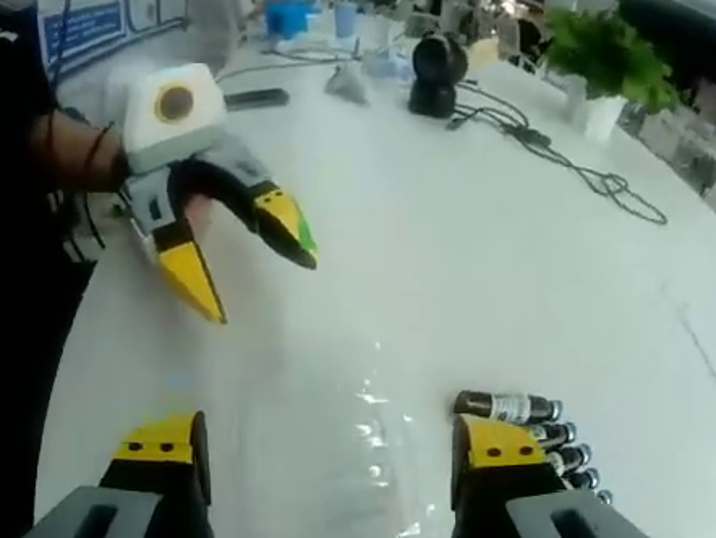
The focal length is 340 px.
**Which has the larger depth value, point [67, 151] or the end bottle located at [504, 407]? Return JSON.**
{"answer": "point [67, 151]"}

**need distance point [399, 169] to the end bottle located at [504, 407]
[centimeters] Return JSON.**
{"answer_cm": 28.5}

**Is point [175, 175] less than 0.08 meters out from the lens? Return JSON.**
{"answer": false}

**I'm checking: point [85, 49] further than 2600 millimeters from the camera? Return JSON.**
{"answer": false}

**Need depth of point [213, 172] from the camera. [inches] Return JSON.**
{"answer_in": 8.2}

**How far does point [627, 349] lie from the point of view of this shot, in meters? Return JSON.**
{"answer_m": 0.222}

